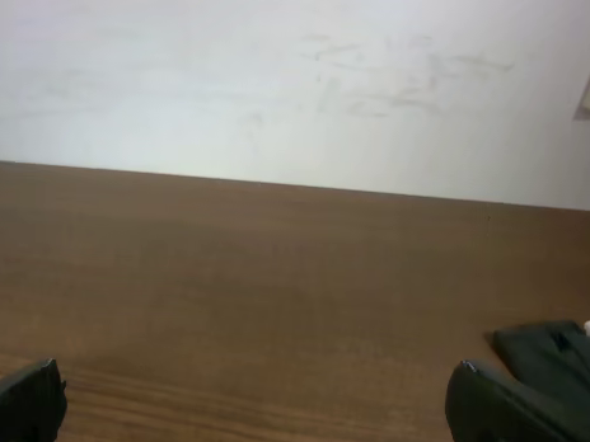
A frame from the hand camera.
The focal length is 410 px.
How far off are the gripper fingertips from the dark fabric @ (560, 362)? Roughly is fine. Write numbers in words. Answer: thirty-two centimetres
